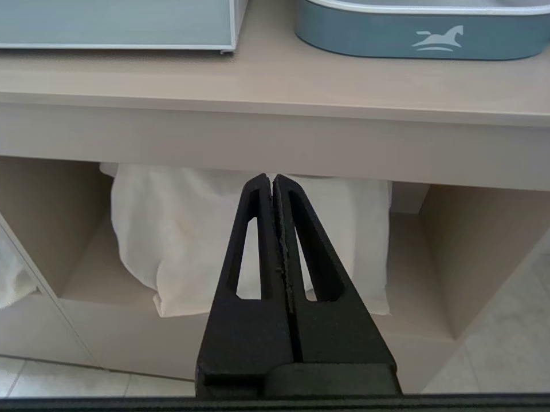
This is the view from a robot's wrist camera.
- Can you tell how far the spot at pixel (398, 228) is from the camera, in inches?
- 37.8 inches.
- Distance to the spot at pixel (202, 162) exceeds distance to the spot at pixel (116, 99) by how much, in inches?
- 2.6 inches.
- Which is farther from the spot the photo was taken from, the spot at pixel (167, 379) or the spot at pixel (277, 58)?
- The spot at pixel (167, 379).
